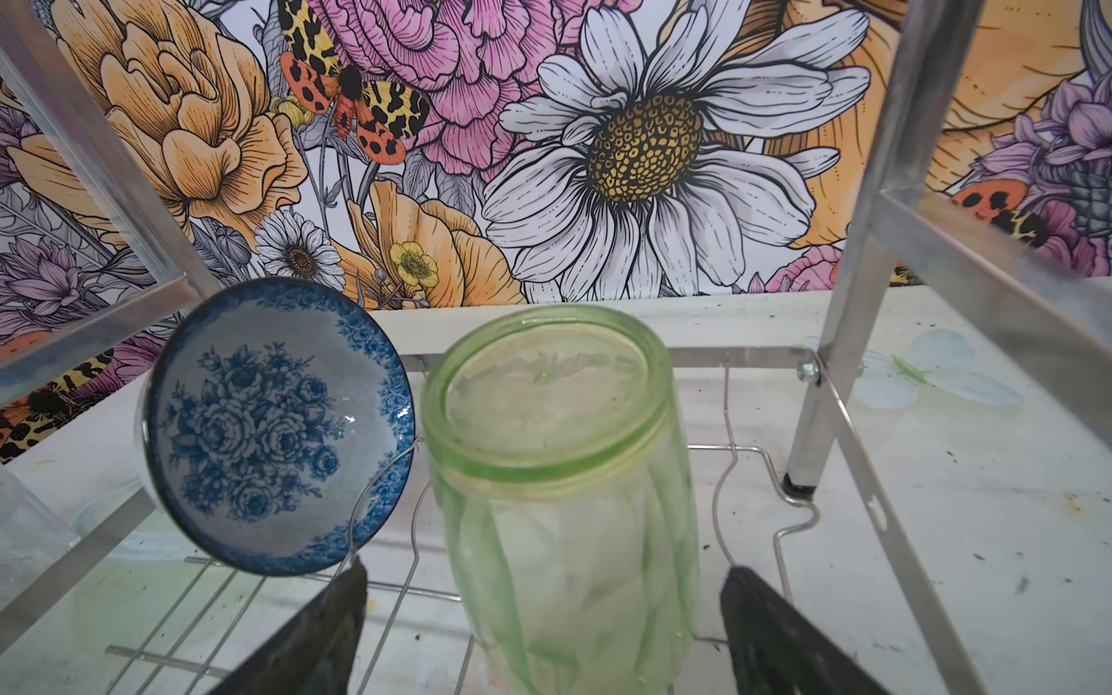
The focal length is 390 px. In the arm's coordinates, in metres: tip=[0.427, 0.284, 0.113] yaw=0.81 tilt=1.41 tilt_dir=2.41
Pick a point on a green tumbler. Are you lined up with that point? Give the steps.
Green tumbler: at (559, 481)
Going straight down, the gripper lands at: (540, 590)
Error right in the picture ≈ 0.010 m
Error up in the picture ≈ 0.003 m
Picture right, in the arm's axes = (cos(yaw), sin(yaw)) = (cos(0.81), sin(0.81)) = (0.689, 0.724)
Picture up, in the arm's axes = (-sin(yaw), cos(yaw)) = (-0.724, 0.689)
Move = error right × picture right + error up × picture up = 0.010 × (0.689, 0.724) + 0.003 × (-0.724, 0.689) = (0.005, 0.009) m
Target = tip + move = (0.427, 0.284) + (0.005, 0.009) = (0.432, 0.293) m
Length of the move = √(0.005² + 0.009²) = 0.010 m
Lined up (within 0.02 m)? 0.010 < 0.02, so yes
